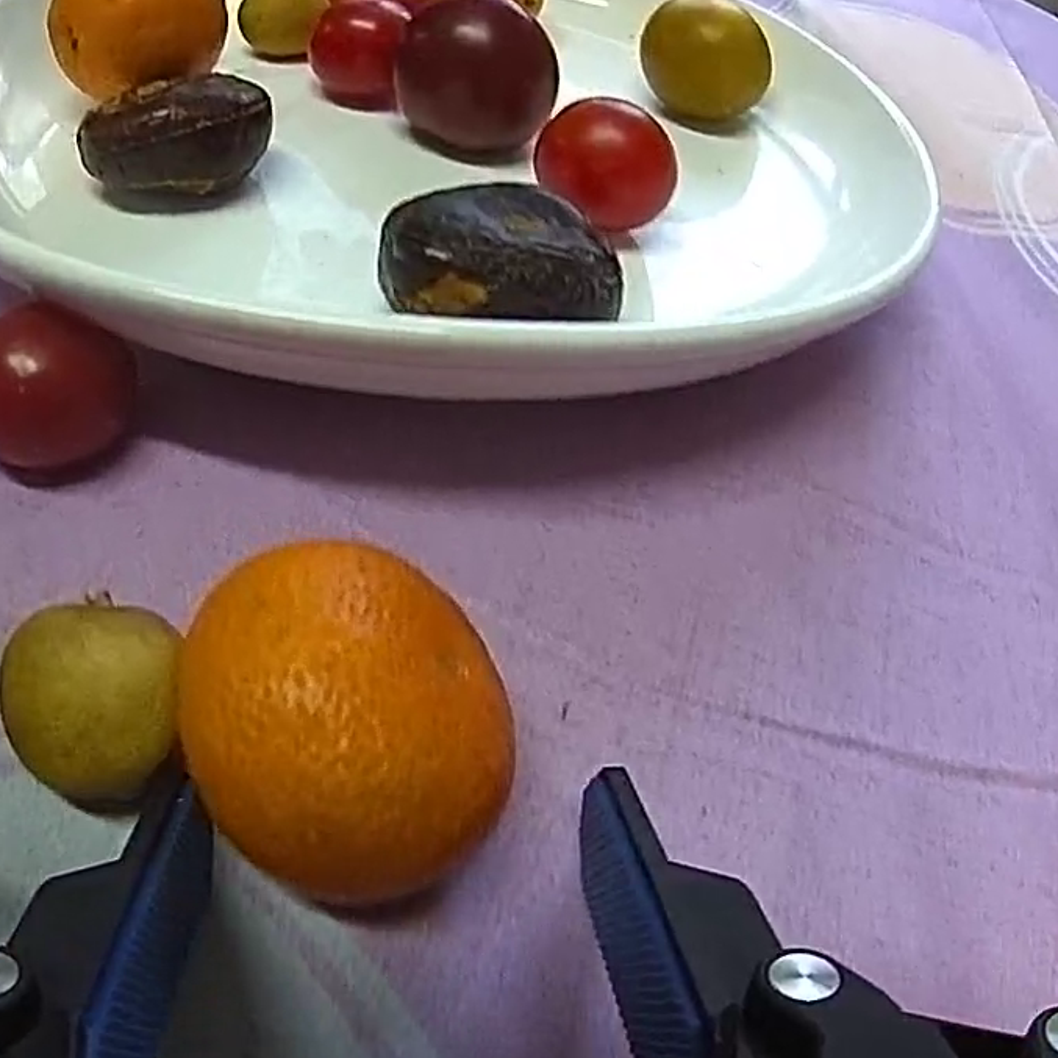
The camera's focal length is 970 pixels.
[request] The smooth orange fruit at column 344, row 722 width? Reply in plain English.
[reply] Around 4 centimetres, I'd say.
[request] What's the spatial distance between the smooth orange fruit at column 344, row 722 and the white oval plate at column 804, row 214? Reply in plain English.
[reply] That's roughly 19 centimetres.
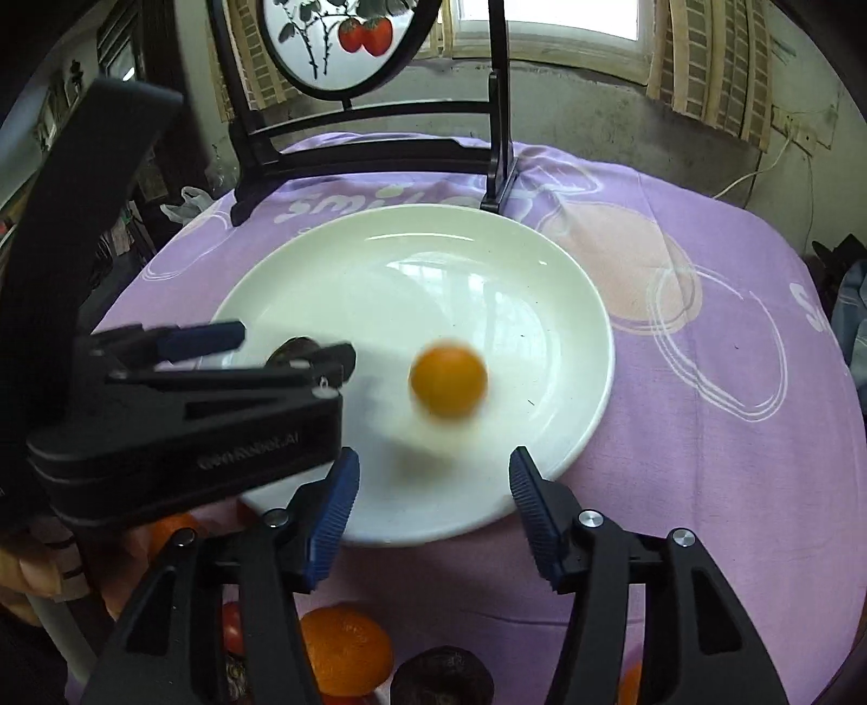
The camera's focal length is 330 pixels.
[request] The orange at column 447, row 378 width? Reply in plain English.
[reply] Around 4 centimetres, I'd say.
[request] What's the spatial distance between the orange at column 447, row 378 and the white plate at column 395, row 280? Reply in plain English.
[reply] That's roughly 12 centimetres.
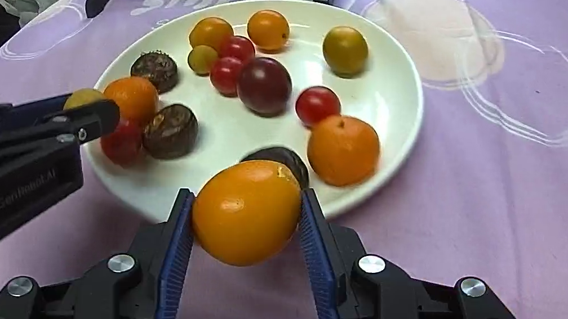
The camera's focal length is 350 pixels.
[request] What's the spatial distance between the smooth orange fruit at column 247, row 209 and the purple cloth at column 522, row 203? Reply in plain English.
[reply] That's roughly 20 centimetres.
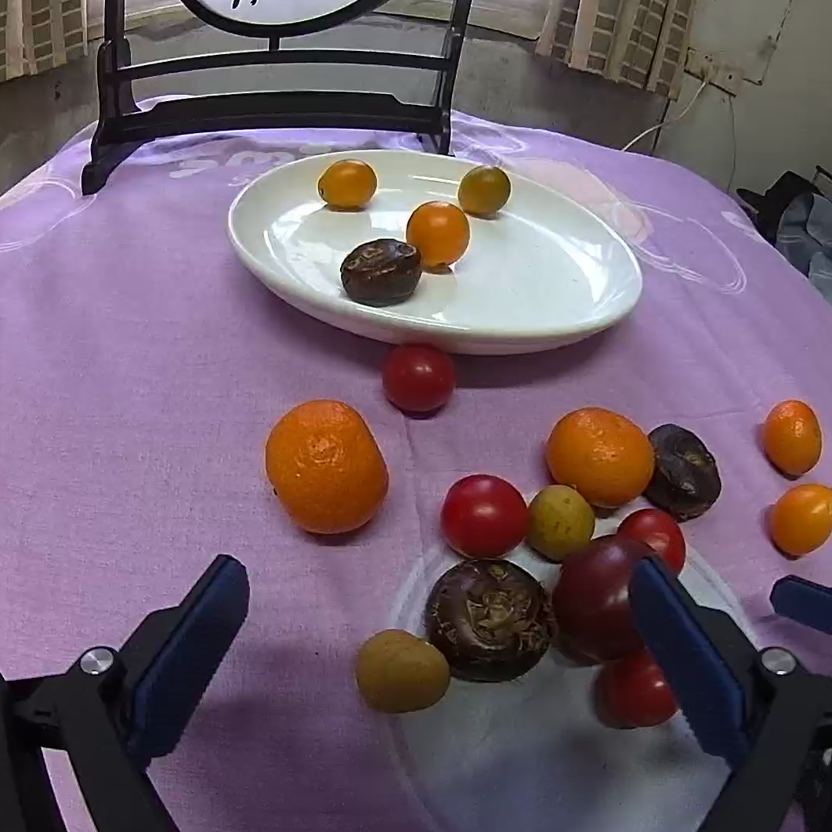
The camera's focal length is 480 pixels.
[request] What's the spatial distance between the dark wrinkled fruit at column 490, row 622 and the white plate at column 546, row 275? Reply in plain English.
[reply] That's roughly 24 centimetres.
